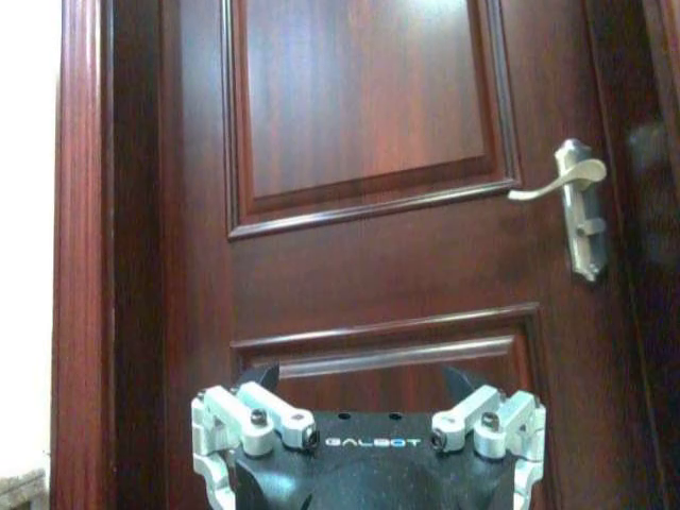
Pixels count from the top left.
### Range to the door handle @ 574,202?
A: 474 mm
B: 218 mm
A

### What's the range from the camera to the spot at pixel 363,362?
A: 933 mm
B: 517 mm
B

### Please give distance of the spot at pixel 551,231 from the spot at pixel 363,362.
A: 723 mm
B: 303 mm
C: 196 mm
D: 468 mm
B

